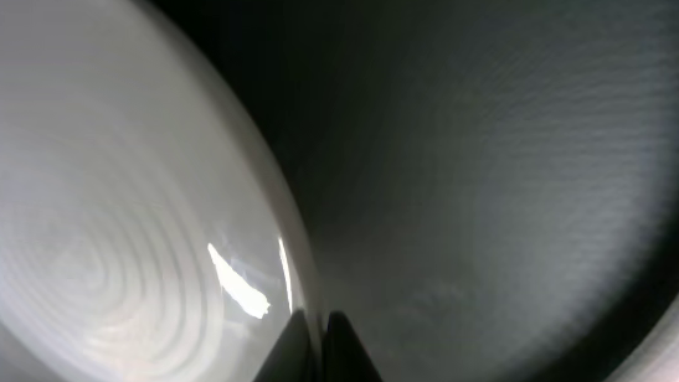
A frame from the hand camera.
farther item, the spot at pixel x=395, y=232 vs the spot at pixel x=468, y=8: spot at pixel x=395, y=232
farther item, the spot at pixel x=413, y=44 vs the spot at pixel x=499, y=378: spot at pixel x=499, y=378
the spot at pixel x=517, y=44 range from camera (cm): 14.0
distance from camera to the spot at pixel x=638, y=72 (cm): 13.7
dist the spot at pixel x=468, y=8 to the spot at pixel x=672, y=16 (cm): 5.9
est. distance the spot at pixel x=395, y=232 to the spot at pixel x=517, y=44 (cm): 8.6
